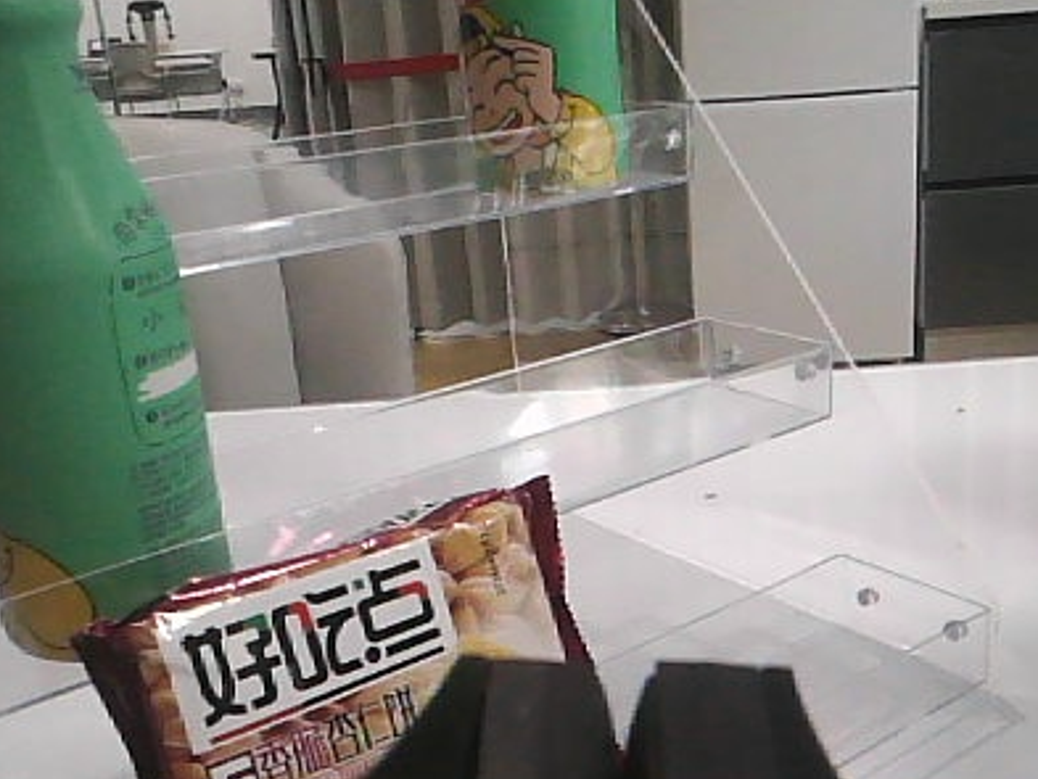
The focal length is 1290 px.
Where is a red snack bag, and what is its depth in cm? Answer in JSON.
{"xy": [257, 690], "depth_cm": 34.2}
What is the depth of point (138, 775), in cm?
33.7
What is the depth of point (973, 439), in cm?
78.1
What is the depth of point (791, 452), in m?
0.781
